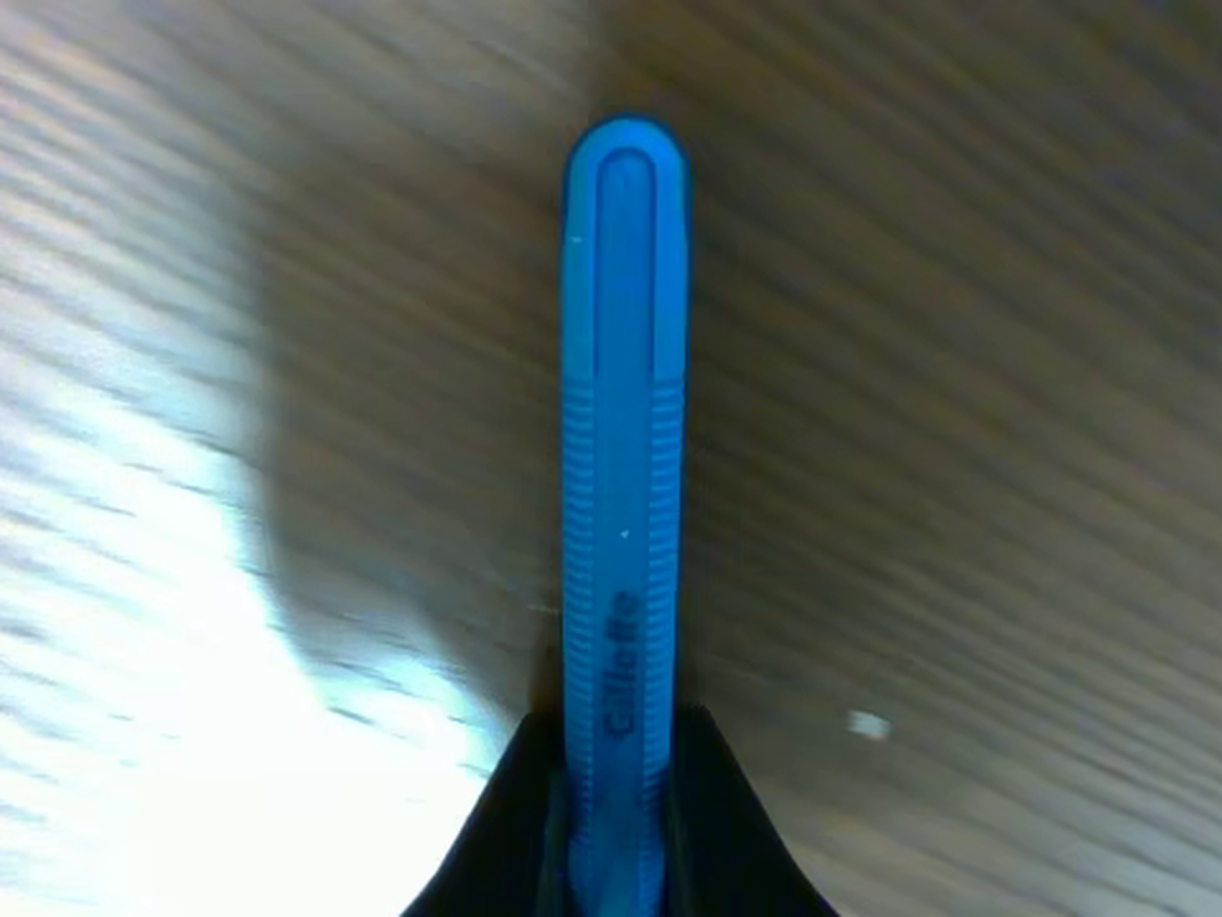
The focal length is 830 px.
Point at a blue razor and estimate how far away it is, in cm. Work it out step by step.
Location: (625, 284)
Opposite edges: (563, 517), (678, 517)
Size in pixels = 678 - 563 = 115 px
Physical size ≈ 1.0 cm
Depth = focal length · physical size / size in pixels = 830 · 1.0 / 115 = 7.2 cm
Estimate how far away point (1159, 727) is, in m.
0.098
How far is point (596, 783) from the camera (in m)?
0.077
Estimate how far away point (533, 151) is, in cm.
7.1
